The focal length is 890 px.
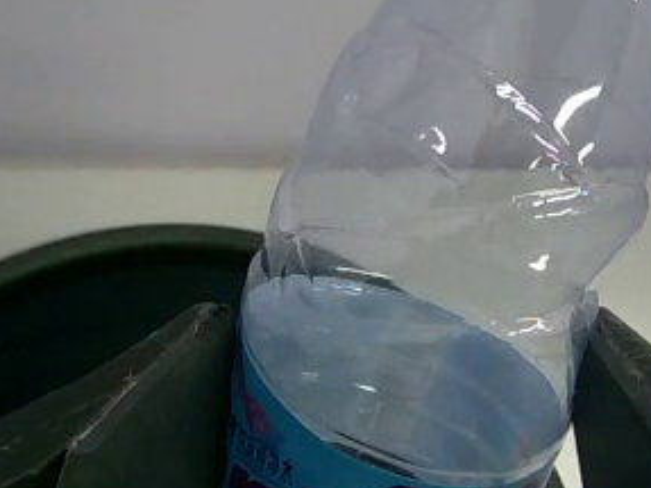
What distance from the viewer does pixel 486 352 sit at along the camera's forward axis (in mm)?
121

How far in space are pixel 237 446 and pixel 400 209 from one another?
4.4 centimetres

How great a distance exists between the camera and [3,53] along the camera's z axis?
18.94 inches

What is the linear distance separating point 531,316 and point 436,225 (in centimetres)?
1.9

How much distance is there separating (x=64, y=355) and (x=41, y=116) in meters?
0.299

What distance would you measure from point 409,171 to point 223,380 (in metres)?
0.043

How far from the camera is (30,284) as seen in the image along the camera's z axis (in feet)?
0.773

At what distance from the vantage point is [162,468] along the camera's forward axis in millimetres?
110

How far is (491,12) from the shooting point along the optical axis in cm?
11.7

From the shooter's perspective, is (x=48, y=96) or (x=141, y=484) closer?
(x=141, y=484)

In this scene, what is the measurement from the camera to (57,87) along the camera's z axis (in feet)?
1.673

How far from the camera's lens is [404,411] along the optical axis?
12.1 cm

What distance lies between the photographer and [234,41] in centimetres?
50.8

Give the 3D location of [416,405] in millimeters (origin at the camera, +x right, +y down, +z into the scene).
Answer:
(13, 22, 121)

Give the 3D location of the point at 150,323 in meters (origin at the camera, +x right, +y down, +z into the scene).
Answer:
(-0.050, 0.023, 0.268)

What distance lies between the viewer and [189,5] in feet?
1.567

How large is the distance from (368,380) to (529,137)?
40 millimetres

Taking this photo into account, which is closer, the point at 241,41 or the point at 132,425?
the point at 132,425

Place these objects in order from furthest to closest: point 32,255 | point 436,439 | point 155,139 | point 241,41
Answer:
point 155,139 > point 241,41 > point 32,255 > point 436,439

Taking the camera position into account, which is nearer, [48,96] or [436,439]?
[436,439]

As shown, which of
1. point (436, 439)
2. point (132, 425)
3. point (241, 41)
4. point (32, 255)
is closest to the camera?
point (132, 425)

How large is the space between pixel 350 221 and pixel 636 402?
0.155ft

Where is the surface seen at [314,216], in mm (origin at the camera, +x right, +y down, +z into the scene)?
(-1, -4, 128)
